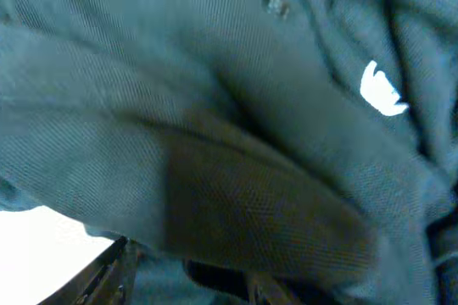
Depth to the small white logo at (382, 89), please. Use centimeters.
10 cm.

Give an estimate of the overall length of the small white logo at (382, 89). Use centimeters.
2 cm.

